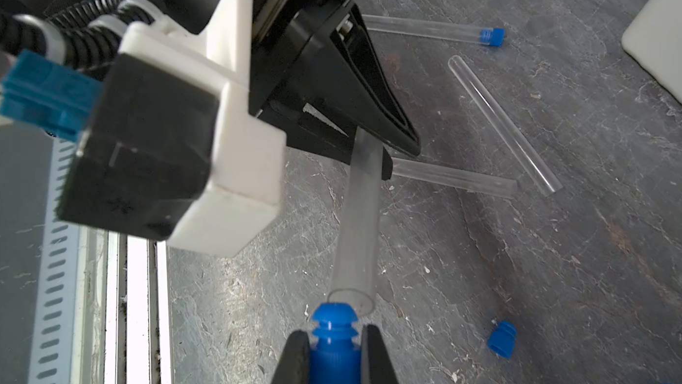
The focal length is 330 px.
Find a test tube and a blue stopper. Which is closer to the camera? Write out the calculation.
Test tube: at (547, 182), depth ~ 28.2 cm
Blue stopper: at (335, 355), depth ~ 8.8 cm
Depths: 8.8 < 28.2
Answer: blue stopper
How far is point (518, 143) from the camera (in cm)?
29.9
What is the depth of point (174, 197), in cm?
7.9
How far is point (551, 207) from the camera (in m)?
0.275
